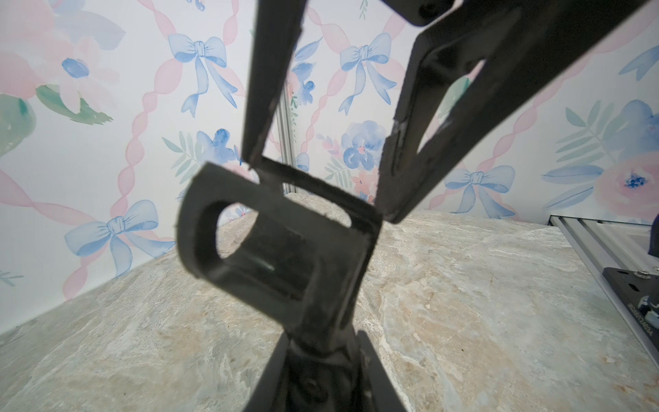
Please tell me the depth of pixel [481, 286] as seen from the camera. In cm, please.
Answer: around 32.9 cm
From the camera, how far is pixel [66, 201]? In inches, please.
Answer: around 15.1 in
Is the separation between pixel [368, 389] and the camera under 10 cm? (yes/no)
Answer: yes
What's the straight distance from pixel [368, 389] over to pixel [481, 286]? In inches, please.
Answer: around 13.5 in
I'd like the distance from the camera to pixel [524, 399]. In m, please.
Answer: around 0.202 m
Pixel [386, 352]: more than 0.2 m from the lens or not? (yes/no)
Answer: yes
